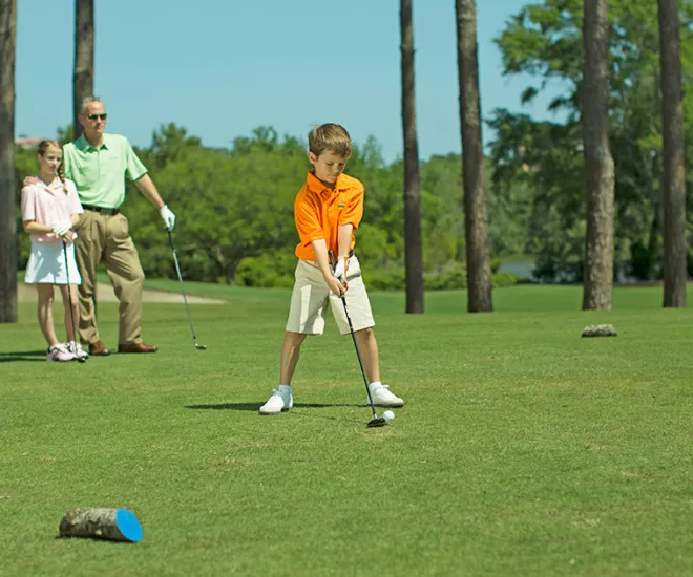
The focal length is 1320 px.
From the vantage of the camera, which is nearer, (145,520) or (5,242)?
(145,520)

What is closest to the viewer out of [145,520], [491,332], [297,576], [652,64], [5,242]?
[297,576]

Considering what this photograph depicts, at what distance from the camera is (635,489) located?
17.9 ft

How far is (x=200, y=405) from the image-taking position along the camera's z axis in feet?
28.5

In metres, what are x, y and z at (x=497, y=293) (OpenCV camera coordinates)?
(5.12, 0.16, 44.81)

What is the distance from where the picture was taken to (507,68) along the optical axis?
55.5 meters

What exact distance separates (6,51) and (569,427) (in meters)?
18.4

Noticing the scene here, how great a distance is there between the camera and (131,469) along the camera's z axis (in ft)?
21.0

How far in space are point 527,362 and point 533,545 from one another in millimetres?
6210

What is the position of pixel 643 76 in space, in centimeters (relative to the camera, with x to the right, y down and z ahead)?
(1206, -865, 5359)

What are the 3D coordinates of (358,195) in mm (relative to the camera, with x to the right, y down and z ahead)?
(74, -569, 8062)

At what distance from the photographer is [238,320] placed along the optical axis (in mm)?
20875

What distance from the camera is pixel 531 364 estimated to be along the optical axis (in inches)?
416

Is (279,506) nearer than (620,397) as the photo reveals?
Yes

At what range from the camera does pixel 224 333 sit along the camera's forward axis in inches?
637

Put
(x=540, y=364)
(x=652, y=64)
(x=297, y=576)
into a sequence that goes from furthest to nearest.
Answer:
(x=652, y=64), (x=540, y=364), (x=297, y=576)

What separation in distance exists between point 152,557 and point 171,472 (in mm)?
1618

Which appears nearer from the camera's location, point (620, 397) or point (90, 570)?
point (90, 570)

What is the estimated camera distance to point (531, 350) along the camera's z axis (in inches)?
462

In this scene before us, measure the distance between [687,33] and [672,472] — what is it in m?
52.9

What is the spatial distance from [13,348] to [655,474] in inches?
399

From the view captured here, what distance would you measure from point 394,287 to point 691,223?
1584 centimetres

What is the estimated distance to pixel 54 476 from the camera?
6.30m
